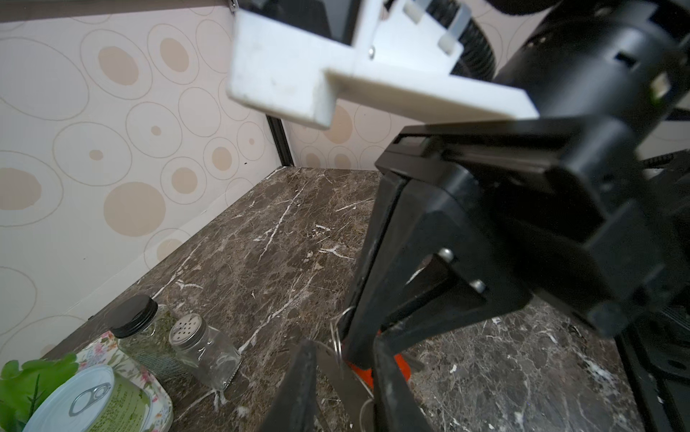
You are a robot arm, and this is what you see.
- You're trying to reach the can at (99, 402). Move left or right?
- Left
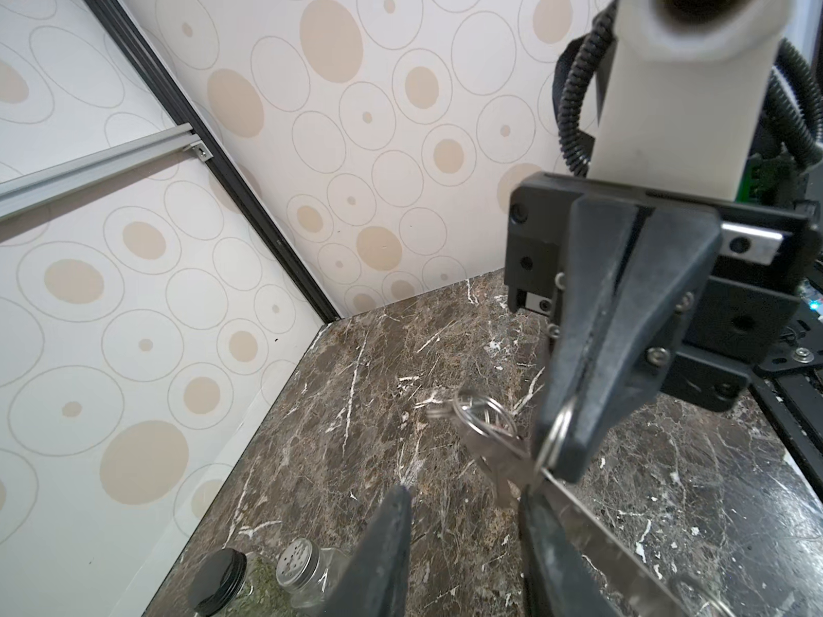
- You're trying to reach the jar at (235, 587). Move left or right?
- Left
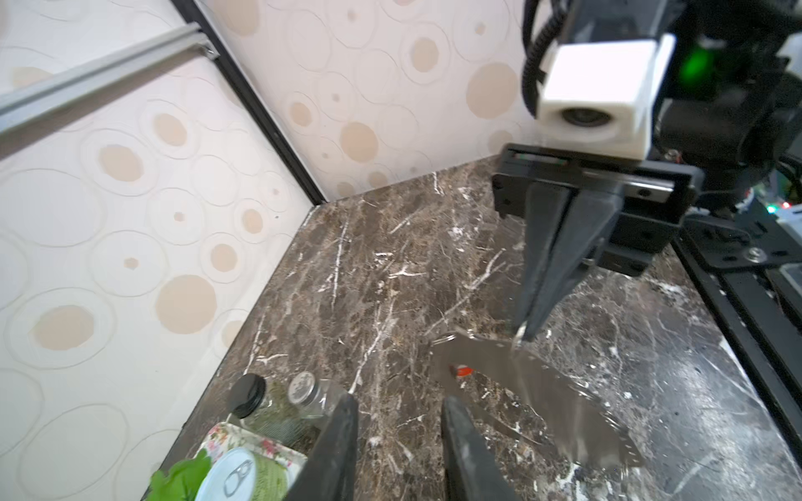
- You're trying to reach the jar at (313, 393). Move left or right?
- Left
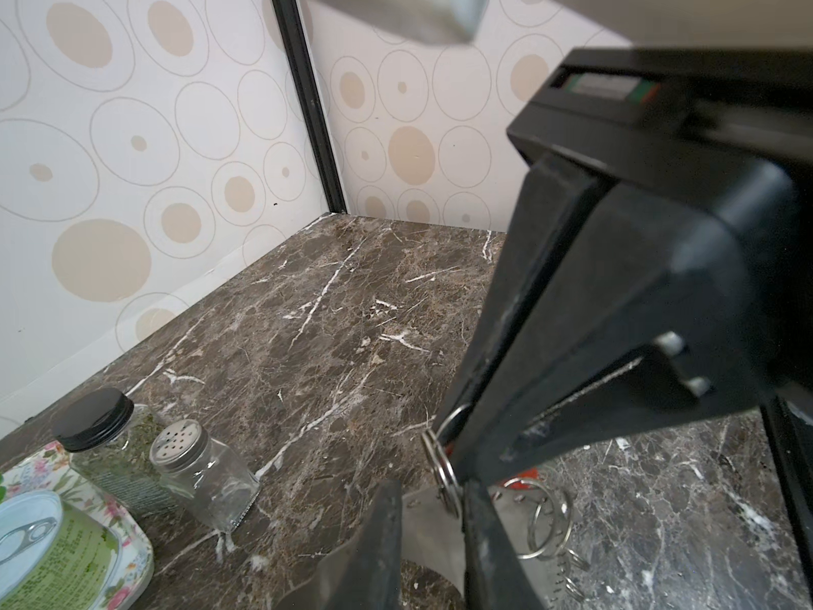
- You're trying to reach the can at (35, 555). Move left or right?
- Left
